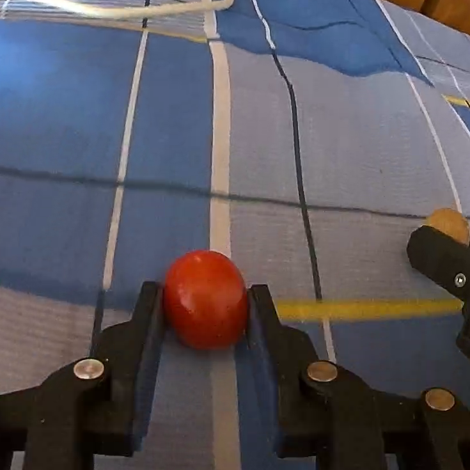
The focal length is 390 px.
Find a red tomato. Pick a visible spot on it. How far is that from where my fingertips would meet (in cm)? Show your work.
Where the fingertips would meet: pixel (200, 293), depth ≈ 13.1 cm
Red tomato: pixel (204, 299), depth ≈ 10.8 cm
Ahead = object depth − fingertip depth = 10.8 − 13.1 = -2.3 cm
Right of the fingertips ≈ 0.1 cm
Down from the fingertips ≈ -0.4 cm
Straight-line distance = √(ahead² + right² + down²) = √((-2.3)² + 0.1² + (-0.4)²) = 2.3 cm
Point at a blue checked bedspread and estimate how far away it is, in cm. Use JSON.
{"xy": [53, 104], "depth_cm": 16.3}
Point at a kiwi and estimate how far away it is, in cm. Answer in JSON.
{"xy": [448, 223], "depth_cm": 14.5}
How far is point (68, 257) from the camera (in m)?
0.128
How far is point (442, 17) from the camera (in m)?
0.364
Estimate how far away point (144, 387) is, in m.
0.081
